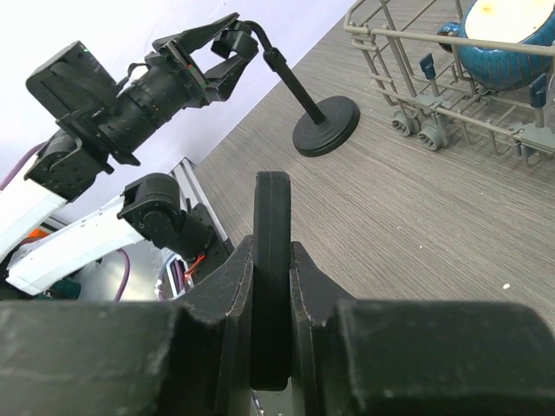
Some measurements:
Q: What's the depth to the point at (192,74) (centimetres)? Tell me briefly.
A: 37.9 cm.
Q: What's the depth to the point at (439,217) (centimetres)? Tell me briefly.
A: 34.0 cm.
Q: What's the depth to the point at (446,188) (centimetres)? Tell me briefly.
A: 35.3 cm.
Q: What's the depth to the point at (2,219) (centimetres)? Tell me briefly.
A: 39.6 cm.
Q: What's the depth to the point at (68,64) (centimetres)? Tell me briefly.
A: 33.1 cm.
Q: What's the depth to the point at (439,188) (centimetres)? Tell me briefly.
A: 35.8 cm.
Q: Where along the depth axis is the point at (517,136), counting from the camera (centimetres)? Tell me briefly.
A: Estimated at 25.0 cm.
